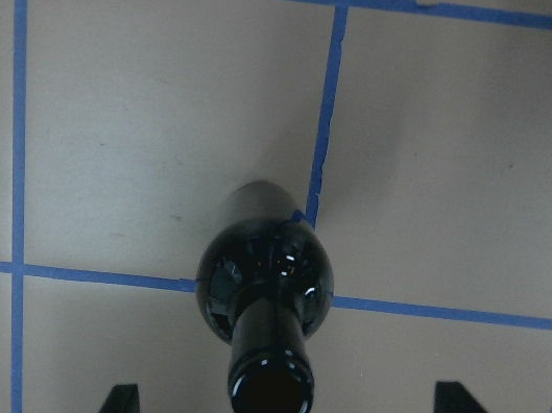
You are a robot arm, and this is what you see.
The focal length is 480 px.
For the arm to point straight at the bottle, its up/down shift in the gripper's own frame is 0.9 in up.
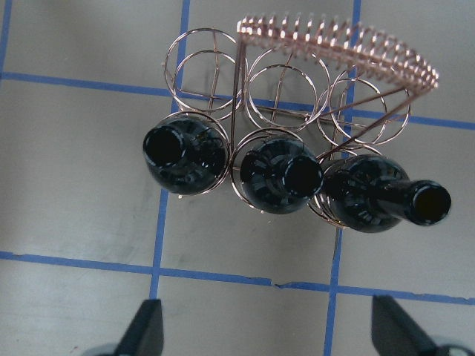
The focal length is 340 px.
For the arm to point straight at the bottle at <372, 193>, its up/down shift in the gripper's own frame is 1.4 in up.
